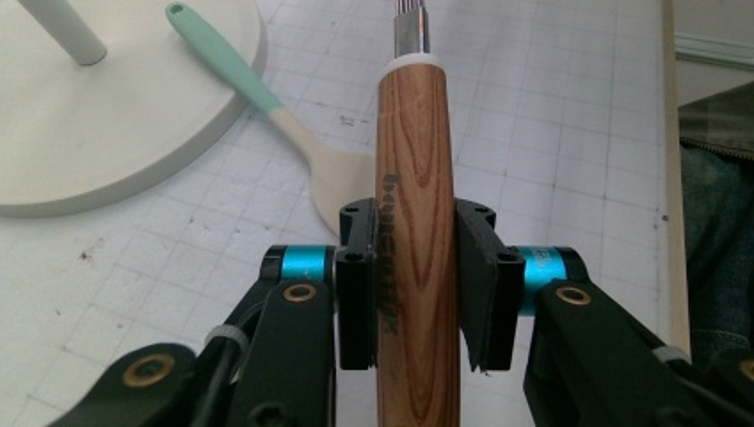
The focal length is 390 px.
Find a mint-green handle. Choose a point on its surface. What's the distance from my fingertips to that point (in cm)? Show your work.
Where the fingertips would meet: pixel (412, 234), depth ≈ 11.2 cm
Mint-green handle: pixel (208, 43), depth ≈ 21.4 cm
Ahead = object depth - fingertip depth = 21.4 - 11.2 = 10.2 cm
Right of the fingertips ≈ -10.4 cm
Down from the fingertips ≈ -10.0 cm
Distance = √(ahead² + right² + down²) = √(10.2² + (-10.4)² + (-10.0)²) = 17.7 cm
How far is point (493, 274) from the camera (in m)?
0.068
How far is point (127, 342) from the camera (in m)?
0.164
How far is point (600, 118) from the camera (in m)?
0.204
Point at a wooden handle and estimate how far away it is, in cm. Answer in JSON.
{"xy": [417, 360], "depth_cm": 7.3}
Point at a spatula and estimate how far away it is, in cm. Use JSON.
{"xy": [342, 168], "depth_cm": 18.8}
